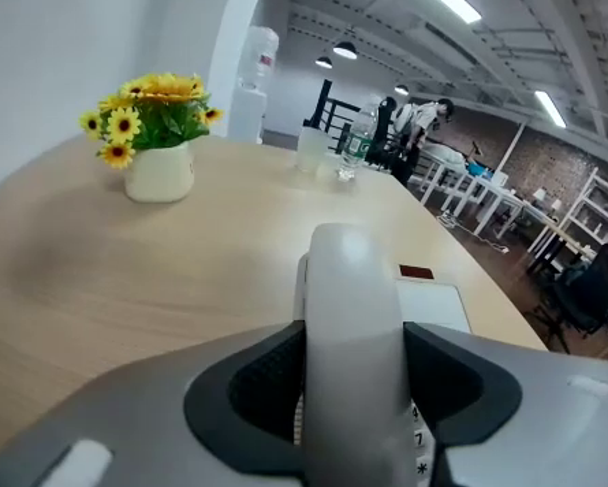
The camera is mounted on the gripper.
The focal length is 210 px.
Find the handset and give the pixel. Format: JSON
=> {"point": [351, 349]}
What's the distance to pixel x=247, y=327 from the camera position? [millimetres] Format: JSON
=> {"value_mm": 182}
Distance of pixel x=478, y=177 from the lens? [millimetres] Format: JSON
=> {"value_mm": 2209}
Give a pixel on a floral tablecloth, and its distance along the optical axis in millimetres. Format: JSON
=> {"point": null, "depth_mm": null}
